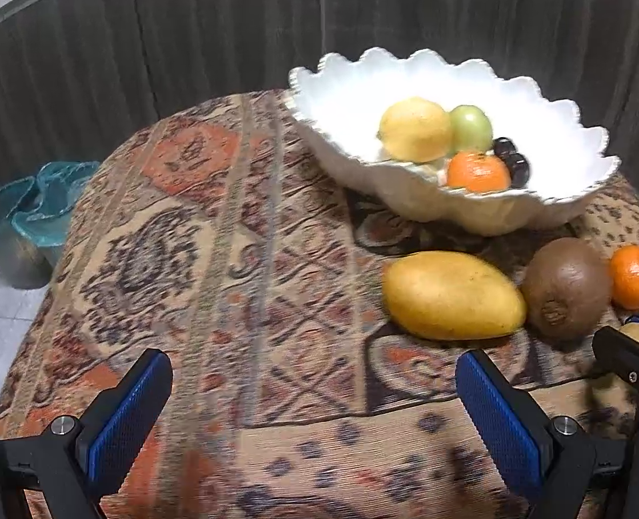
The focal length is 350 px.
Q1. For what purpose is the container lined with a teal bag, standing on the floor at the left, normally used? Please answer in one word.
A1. Waste

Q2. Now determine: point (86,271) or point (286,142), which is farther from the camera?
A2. Point (286,142).

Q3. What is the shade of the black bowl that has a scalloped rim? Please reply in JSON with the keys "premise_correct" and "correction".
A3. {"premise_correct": false, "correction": "The bowl with the scalloped rim is white, not black."}

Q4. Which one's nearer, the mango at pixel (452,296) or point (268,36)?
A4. The mango at pixel (452,296).

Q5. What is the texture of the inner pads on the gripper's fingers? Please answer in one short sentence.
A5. The pads have a finely ridged texture.

